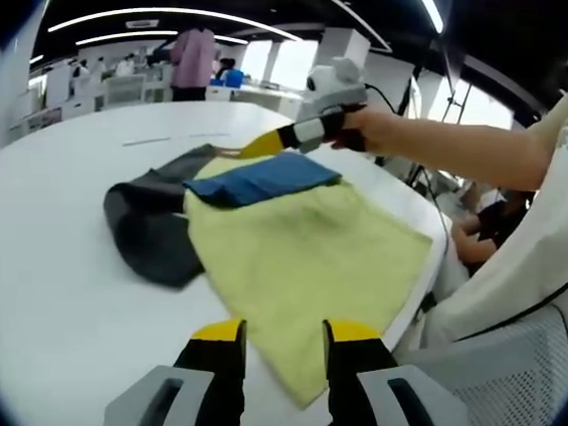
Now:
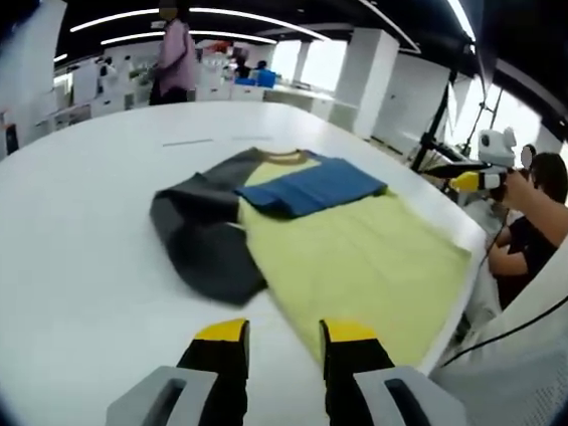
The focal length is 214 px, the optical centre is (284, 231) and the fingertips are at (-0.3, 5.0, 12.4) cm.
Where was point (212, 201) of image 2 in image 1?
[161, 193]
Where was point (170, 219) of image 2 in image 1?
[119, 209]
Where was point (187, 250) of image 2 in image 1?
[133, 239]
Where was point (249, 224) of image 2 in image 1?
[193, 213]
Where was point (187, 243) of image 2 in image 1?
[134, 233]
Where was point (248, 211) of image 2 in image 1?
[193, 201]
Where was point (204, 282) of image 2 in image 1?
[146, 268]
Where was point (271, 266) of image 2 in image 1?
[211, 252]
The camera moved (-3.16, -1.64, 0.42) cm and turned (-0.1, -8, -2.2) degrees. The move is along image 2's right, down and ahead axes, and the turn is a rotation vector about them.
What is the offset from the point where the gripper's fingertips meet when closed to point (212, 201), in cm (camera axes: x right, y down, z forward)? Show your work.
Same point in image 1: (161, 193)
Lens distortion: too large to triangulate
Depth by eye ≈ 23.3 cm
Right of the camera ≈ -8.2 cm
Down from the camera ≈ -3.4 cm
From the fingertips = (right, down, depth) - fingertips = (-8.2, -3.4, 23.3) - (-0.3, 5.0, 12.4) = (-7.9, -8.4, 10.9) cm
Between the fingers? no
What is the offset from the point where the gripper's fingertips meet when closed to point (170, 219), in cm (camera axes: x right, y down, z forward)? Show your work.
Same point in image 1: (119, 209)
Lens distortion: too large to triangulate
Depth by eye ≈ 18.5 cm
Right of the camera ≈ -10.9 cm
Down from the camera ≈ -1.1 cm
From the fingertips = (right, down, depth) - fingertips = (-10.9, -1.1, 18.5) - (-0.3, 5.0, 12.4) = (-10.6, -6.1, 6.1) cm
Between the fingers? no
